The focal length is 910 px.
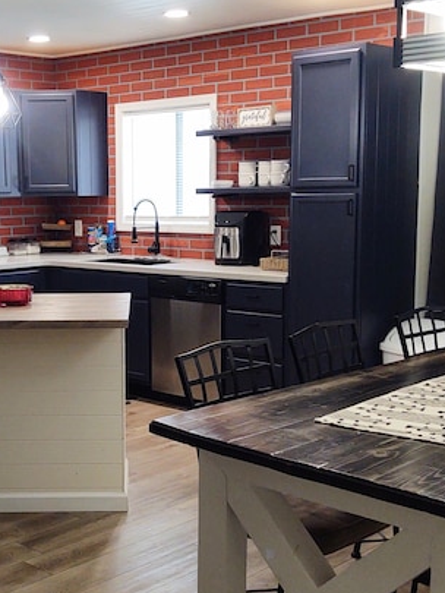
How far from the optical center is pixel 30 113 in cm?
666

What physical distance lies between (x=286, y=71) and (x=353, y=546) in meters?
3.35

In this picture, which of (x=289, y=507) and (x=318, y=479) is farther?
(x=289, y=507)

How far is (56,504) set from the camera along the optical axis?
155 inches

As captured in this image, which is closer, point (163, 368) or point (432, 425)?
point (432, 425)

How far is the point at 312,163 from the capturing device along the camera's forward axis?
200 inches

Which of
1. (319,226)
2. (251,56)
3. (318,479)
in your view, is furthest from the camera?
(251,56)

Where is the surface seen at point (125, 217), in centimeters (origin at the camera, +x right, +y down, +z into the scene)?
(-74, -60, 692)

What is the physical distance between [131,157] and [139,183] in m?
0.22

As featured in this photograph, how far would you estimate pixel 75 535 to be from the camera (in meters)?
3.68

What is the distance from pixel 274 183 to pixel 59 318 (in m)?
2.37

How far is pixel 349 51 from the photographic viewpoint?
489 centimetres

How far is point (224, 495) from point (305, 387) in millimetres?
694

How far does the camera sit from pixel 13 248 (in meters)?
6.88

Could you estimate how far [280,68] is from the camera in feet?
19.5

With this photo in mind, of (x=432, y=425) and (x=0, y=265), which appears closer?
(x=432, y=425)

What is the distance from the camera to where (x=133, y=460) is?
4.76 meters

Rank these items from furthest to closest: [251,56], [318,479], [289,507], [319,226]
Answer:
1. [251,56]
2. [319,226]
3. [289,507]
4. [318,479]

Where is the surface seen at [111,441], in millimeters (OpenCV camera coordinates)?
(-483, 634, 3947)

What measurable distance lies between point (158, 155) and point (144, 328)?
144 cm

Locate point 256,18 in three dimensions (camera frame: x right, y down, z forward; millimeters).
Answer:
(202, -1712, 5784)

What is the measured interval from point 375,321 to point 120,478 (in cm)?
186

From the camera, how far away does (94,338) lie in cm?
389
